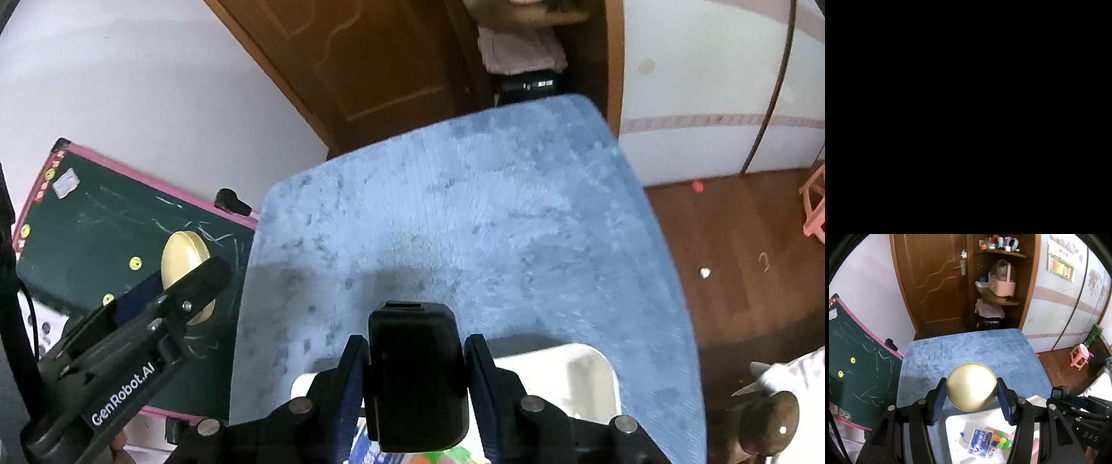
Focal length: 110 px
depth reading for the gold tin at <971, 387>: 4.1 in
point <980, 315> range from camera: 41.5 in
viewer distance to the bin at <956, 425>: 11.5 in
